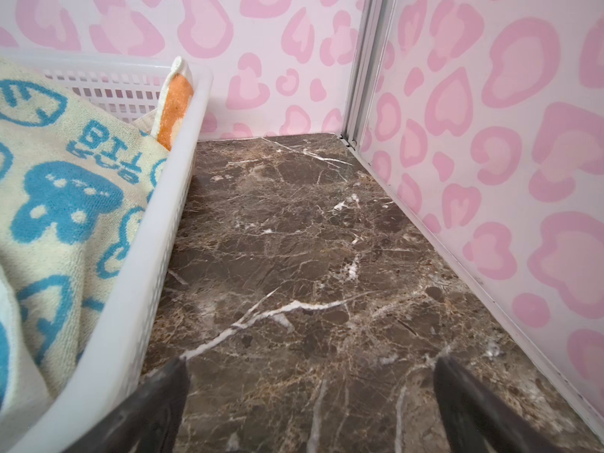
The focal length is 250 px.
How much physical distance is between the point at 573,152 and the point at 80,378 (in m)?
0.343

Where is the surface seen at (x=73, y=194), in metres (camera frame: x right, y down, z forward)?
(-0.144, -0.019, 0.166)

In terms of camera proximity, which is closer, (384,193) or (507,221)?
(507,221)

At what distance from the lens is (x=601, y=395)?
0.215 meters

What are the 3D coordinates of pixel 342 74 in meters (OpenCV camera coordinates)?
(0.070, -0.244, 0.436)

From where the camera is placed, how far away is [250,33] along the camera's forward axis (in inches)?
14.20

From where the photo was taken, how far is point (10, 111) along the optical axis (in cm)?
19.1

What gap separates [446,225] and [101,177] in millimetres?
378

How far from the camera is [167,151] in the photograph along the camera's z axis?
10.41 inches

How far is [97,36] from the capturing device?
31.6cm

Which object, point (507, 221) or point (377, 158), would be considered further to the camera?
point (377, 158)

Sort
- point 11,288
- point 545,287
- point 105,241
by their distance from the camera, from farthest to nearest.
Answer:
point 545,287, point 105,241, point 11,288

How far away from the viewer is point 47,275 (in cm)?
14.1

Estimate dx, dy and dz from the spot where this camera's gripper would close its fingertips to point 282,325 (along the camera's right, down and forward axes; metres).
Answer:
(-0.017, 0.022, 0.105)

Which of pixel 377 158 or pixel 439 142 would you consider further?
pixel 377 158

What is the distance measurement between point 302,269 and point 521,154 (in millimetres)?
244

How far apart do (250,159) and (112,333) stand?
1.001ft

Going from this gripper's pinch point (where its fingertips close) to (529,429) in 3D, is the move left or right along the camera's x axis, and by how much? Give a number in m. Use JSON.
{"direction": "right", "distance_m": 0.051}

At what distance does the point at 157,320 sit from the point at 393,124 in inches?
15.84

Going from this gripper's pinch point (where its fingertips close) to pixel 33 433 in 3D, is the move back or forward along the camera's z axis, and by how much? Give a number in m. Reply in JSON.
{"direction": "back", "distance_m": 0.029}

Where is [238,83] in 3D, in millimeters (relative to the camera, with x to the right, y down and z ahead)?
(-97, -206, 394)

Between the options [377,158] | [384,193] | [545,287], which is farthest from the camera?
[377,158]

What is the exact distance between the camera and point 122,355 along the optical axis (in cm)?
7.9

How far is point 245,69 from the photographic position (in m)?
0.386

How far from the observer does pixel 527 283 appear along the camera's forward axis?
10.19 inches

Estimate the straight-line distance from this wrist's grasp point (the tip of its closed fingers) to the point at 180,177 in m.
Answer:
0.113

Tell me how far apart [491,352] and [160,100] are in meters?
0.360
